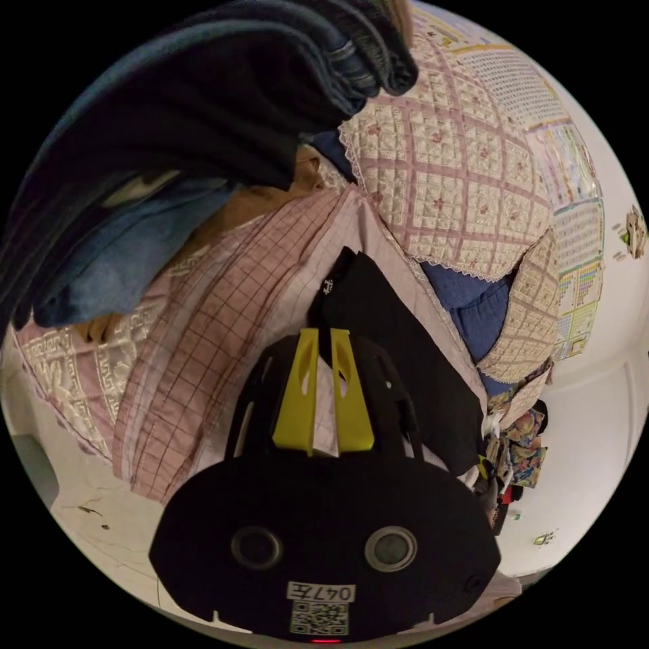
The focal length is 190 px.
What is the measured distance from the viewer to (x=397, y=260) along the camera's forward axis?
913mm

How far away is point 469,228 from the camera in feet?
2.65

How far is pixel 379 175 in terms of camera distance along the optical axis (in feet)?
2.43

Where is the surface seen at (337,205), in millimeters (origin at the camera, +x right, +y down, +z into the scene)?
(41, -519, 692)

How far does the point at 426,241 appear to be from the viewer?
0.93 meters

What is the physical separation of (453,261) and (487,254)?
26.3 centimetres

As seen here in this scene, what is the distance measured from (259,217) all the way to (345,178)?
69.9 centimetres

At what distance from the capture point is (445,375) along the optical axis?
3.107 ft

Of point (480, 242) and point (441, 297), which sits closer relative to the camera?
point (480, 242)

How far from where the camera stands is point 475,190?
0.65 metres

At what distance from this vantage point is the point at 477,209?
0.72 meters

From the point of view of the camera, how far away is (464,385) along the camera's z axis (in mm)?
1146

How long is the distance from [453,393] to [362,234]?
1.05 metres

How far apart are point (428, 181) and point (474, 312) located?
108.5 cm

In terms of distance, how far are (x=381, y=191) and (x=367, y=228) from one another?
0.979ft

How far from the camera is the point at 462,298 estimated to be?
1.19 metres

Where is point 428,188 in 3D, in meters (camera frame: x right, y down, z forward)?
(0.502, -0.716, 0.719)

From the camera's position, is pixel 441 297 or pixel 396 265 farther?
pixel 441 297

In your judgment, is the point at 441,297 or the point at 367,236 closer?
the point at 367,236

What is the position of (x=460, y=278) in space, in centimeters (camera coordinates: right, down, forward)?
(86.8, -34.5, 104.8)

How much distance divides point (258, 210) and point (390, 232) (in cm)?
79.6
